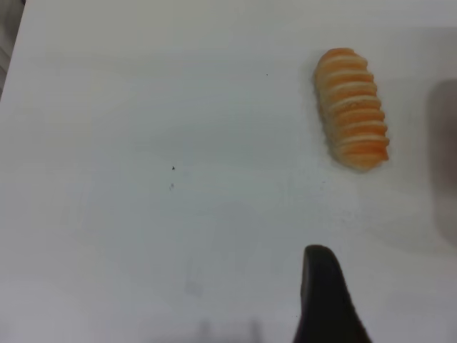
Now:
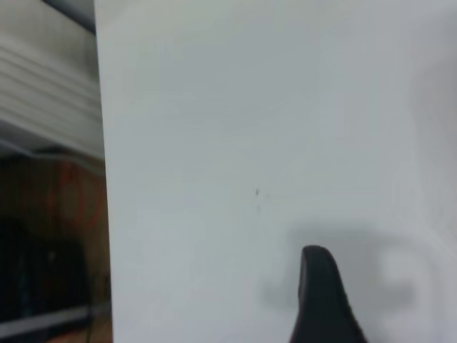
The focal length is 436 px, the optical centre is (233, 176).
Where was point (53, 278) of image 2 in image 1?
out of view
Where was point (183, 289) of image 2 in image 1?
[56, 264]
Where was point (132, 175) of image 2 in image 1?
[28, 126]
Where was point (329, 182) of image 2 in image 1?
[251, 174]
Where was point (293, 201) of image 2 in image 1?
[210, 186]
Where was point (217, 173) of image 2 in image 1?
[132, 143]
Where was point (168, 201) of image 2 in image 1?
[66, 162]
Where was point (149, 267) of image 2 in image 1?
[18, 233]
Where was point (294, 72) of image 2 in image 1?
[236, 65]
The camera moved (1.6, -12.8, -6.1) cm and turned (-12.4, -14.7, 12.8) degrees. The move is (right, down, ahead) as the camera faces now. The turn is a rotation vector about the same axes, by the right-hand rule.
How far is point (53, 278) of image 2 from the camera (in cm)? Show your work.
Same point in image 1: out of view, so can't triangulate
Depth by eye ≈ 166.3 cm
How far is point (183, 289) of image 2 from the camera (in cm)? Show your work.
Same point in image 1: (56, 264)
Lens distortion: small
Corrected for the turn = (56, 264) rotated by (12.4, 14.7, -12.8) degrees = (190, 188)
Parallax in y = 188 − 289 = -101 px
Pixels from centre = 188 − 176 = 12 px
Depth = (focal length × move down − pixels from centre × move ahead) / parallax = (436 × (-12.8) − 12 × (-6.1)) / (-101) = (-5580.8 − (-73.2)) / (-101) = -5507.6 / (-101) = 54.5 cm
